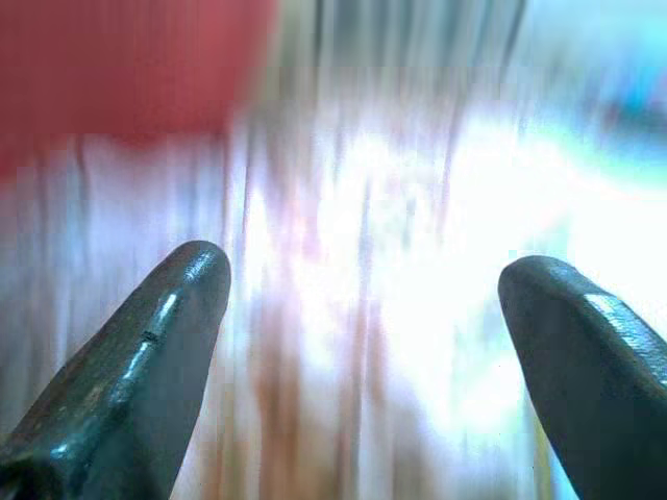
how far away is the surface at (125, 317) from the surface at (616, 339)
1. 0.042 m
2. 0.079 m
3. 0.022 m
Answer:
2.
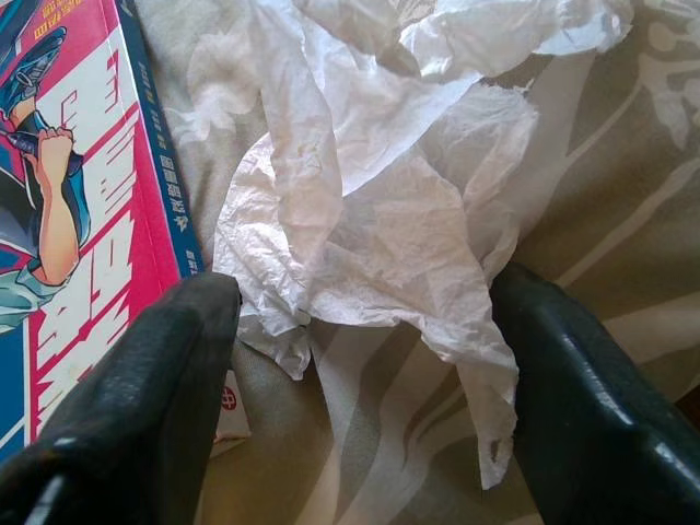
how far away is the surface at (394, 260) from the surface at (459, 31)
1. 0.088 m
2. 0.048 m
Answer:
2.
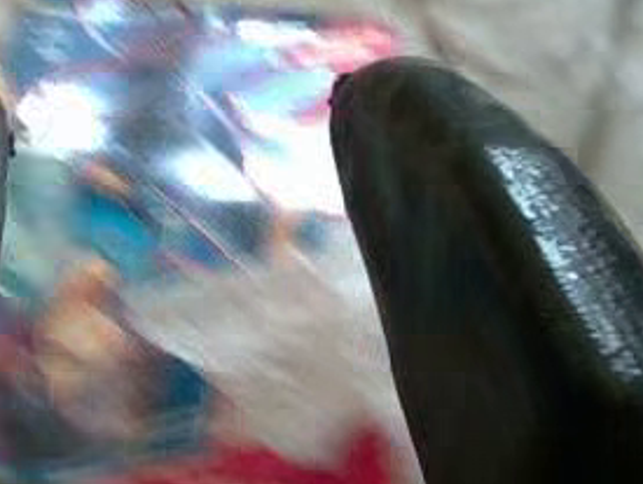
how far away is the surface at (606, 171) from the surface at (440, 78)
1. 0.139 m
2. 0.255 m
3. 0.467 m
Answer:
2.
